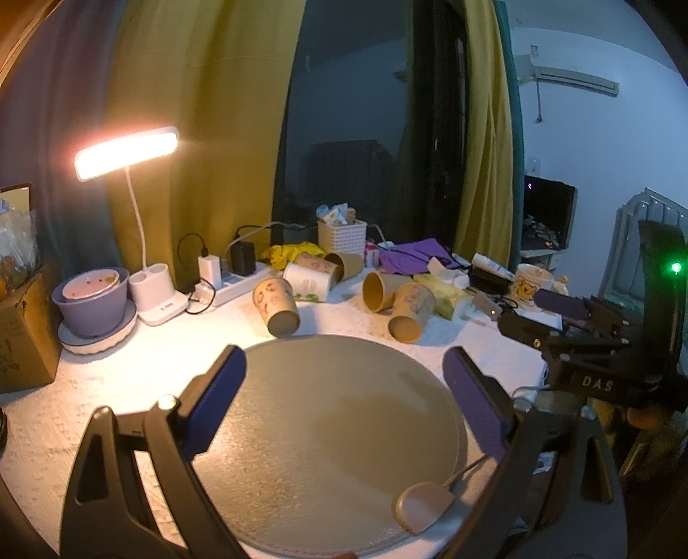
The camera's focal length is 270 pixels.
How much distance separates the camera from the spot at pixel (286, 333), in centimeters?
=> 39.5 cm
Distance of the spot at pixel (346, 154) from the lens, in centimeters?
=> 85.8 cm
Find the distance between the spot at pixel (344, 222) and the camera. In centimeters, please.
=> 64.4 cm
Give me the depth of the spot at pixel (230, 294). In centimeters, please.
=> 48.9 cm
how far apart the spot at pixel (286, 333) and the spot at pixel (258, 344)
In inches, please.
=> 1.9 in
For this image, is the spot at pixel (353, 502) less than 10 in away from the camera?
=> yes
